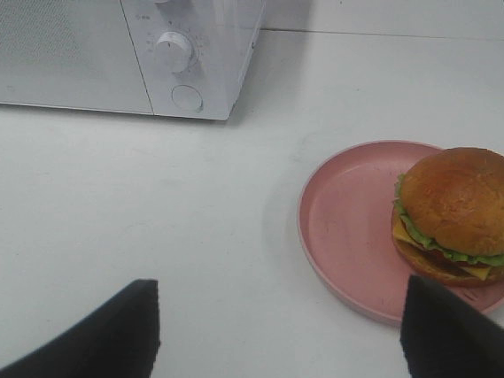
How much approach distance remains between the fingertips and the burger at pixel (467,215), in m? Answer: Still 0.206 metres.
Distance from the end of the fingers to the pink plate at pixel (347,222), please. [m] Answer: 0.325 metres away.
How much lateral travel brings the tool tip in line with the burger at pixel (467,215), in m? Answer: About 0.146 metres to the right.
